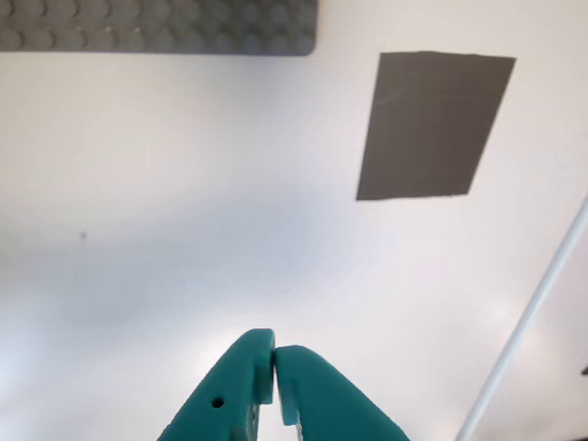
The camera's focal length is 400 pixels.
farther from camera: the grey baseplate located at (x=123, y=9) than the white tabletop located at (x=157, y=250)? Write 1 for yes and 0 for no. 0
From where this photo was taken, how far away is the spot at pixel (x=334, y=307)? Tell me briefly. 0.182 metres or so.
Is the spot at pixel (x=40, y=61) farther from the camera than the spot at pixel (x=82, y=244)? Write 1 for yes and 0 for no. 0
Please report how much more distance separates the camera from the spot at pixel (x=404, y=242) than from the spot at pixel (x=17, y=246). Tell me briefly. Roughly 0.038 metres farther from the camera.
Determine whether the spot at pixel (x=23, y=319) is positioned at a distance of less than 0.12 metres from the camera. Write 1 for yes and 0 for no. 0
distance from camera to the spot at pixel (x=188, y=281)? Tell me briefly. Estimated at 0.156 metres.
